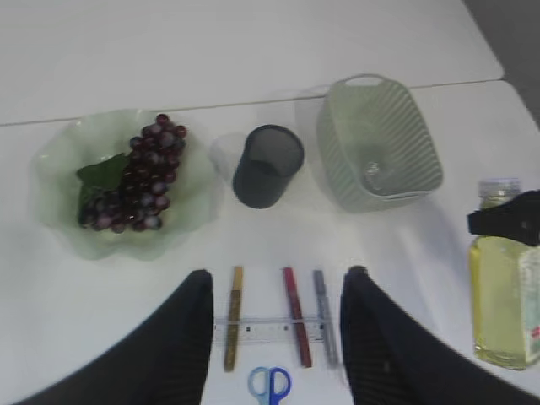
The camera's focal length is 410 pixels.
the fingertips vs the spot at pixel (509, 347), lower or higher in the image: higher
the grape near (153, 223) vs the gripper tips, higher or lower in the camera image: higher
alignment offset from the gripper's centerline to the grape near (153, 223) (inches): 6 to the left, 6 down
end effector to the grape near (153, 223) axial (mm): 386
